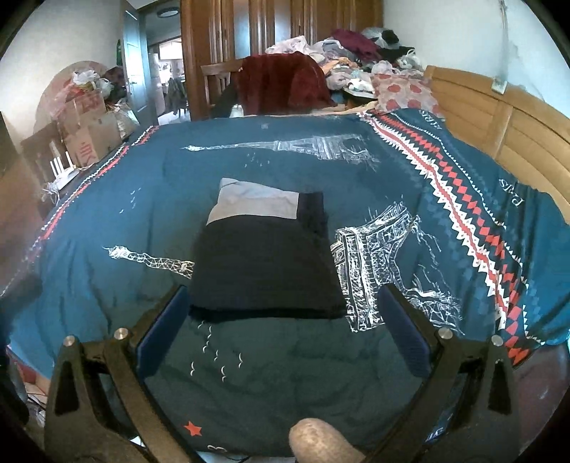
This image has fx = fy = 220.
1. Give the depth of the surface at (x=437, y=244) relative to the camera. Use a full sentence.
The surface at (x=437, y=244) appears at a camera distance of 1.3 feet.
2. Seen from the camera, which is farther off, the surface at (x=233, y=87) or the surface at (x=380, y=196)? Use a full sentence.
Between the surface at (x=380, y=196) and the surface at (x=233, y=87), the one that lies farther from the camera is the surface at (x=233, y=87).
3. Guess how far the surface at (x=119, y=129) is from the lens. Use a full sentence.
The distance from the camera to the surface at (x=119, y=129) is 4.8 feet.
4. I'd like the distance from the camera to the surface at (x=356, y=76). Use a full sentence.
The surface at (x=356, y=76) is at a depth of 4.1 feet.
5. does the camera sit more than 2 feet from the surface at (x=302, y=94)
True or false?
true
6. Camera distance of the surface at (x=370, y=219)? Use a full sentence.
Measured from the camera, the surface at (x=370, y=219) is 1.6 feet away.
7. Length of the straight line joining the surface at (x=233, y=87) and the surface at (x=437, y=244)? Use a full sentence.
The distance separating the surface at (x=233, y=87) and the surface at (x=437, y=244) is roughly 5.5 feet.
